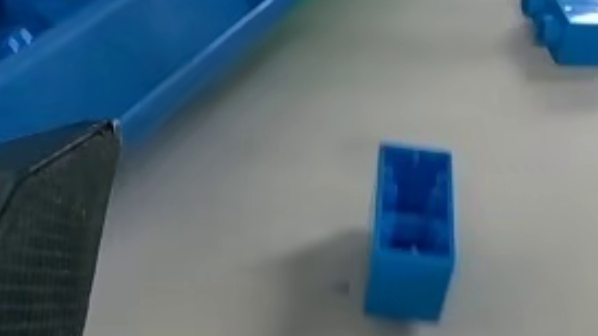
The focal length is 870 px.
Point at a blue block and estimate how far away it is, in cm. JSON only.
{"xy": [415, 208], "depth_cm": 18.4}
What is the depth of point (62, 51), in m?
0.163
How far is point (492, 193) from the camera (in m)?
0.211
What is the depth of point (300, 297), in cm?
18.1
